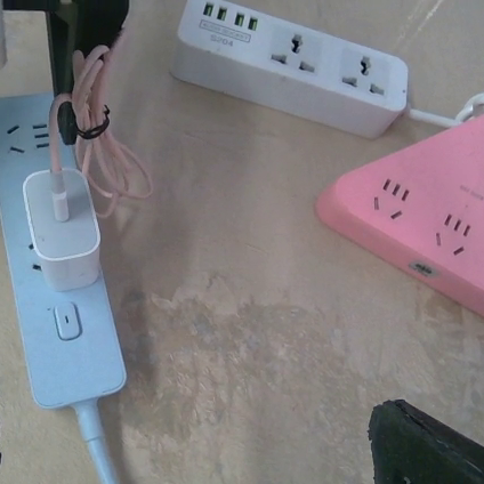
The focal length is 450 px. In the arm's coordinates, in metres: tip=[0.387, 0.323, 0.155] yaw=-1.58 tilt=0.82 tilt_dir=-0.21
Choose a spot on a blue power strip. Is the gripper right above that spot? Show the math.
Blue power strip: pixel (78, 370)
Spot straight below the gripper: (127, 430)
Error right in the picture ≈ -0.026 m
Error up in the picture ≈ 0.026 m
Picture right, in the arm's axes = (cos(yaw), sin(yaw)) = (cos(-1.58), sin(-1.58)) = (-0.009, -1.000)
Picture up, in the arm's axes = (-sin(yaw), cos(yaw)) = (1.000, -0.009)
Move = error right * picture right + error up * picture up = -0.026 * (-0.009, -1.000) + 0.026 * (1.000, -0.009) = (0.026, 0.026) m
Target = tip + move = (0.387, 0.323) + (0.026, 0.026) = (0.413, 0.349) m
Distance to move = sqrt(0.026^2 + 0.026^2) = 0.037 m
Lined up (within 0.02 m)? 0.037 >= 0.02, so no
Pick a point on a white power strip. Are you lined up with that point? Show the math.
White power strip: pixel (252, 56)
Spot straight below the gripper: (127, 430)
Error right in the picture ≈ 0.067 m
Error up in the picture ≈ 0.228 m
Picture right, in the arm's axes = (cos(yaw), sin(yaw)) = (cos(-1.58), sin(-1.58)) = (-0.009, -1.000)
Picture up, in the arm's axes = (-sin(yaw), cos(yaw)) = (1.000, -0.009)
Move = error right * picture right + error up * picture up = 0.067 * (-0.009, -1.000) + 0.228 * (1.000, -0.009) = (0.227, -0.069) m
Target = tip + move = (0.387, 0.323) + (0.227, -0.069) = (0.614, 0.254) m
Distance to move = sqrt(0.227^2 + (-0.069)^2) = 0.237 m
Lined up (within 0.02 m)? 0.237 >= 0.02, so no
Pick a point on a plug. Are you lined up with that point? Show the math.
Plug: pixel (57, 199)
Spot straight below the gripper: (127, 430)
Error right in the picture ≈ -0.039 m
Error up in the picture ≈ 0.088 m
Picture right, in the arm's axes = (cos(yaw), sin(yaw)) = (cos(-1.58), sin(-1.58)) = (-0.009, -1.000)
Picture up, in the arm's axes = (-sin(yaw), cos(yaw)) = (1.000, -0.009)
Move = error right * picture right + error up * picture up = -0.039 * (-0.009, -1.000) + 0.088 * (1.000, -0.009) = (0.088, 0.038) m
Target = tip + move = (0.387, 0.323) + (0.088, 0.038) = (0.475, 0.361) m
Distance to move = sqrt(0.088^2 + 0.038^2) = 0.096 m
Lined up (within 0.02 m)? 0.096 >= 0.02, so no
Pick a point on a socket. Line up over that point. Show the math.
Socket: pixel (445, 208)
Spot straight below the gripper: (127, 430)
Error right in the picture ≈ 0.180 m
Error up in the picture ≈ 0.126 m
Picture right, in the arm's axes = (cos(yaw), sin(yaw)) = (cos(-1.58), sin(-1.58)) = (-0.009, -1.000)
Picture up, in the arm's axes = (-sin(yaw), cos(yaw)) = (1.000, -0.009)
Move = error right * picture right + error up * picture up = 0.180 * (-0.009, -1.000) + 0.126 * (1.000, -0.009) = (0.124, -0.181) m
Target = tip + move = (0.387, 0.323) + (0.124, -0.181) = (0.511, 0.142) m
Distance to move = sqrt(0.124^2 + (-0.181)^2) = 0.219 m
Lined up before the move (within 0.02 m)? 0.219 >= 0.02, so no
